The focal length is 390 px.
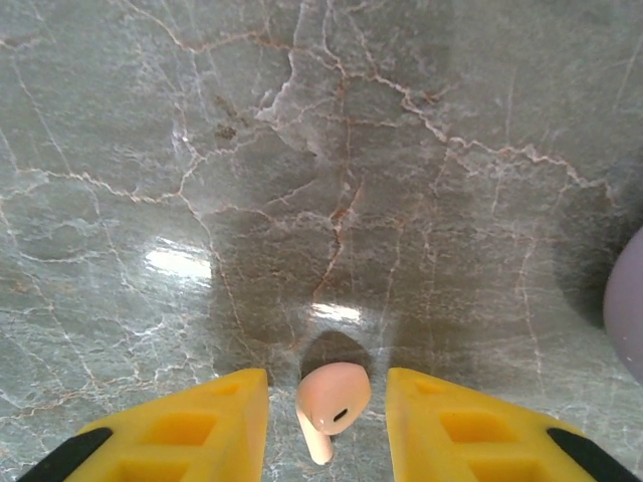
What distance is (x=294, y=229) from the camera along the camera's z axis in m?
0.080

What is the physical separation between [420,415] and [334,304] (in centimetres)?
2.9

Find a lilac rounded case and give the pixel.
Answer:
(630,312)

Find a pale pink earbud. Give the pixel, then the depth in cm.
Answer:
[334, 400], 8.8 cm

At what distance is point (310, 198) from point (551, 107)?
4.5cm

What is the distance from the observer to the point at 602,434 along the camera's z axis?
0.318 ft

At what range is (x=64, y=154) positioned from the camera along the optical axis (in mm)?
77

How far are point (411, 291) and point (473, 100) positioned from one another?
0.040 meters

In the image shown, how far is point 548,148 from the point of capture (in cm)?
7.0

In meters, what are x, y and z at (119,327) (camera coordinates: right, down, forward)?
(-0.050, 0.022, 0.094)

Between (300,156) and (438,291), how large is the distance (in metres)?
0.040

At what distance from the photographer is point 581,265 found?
0.258 ft

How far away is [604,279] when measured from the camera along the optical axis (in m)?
0.080

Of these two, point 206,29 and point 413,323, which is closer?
point 206,29

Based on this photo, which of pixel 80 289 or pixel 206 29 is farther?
pixel 80 289

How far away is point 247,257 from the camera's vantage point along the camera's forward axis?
8.3cm

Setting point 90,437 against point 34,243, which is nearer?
point 90,437

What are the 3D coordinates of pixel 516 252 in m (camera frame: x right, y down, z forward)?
(0.039, 0.003, 0.079)

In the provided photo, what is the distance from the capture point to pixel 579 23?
0.203 ft
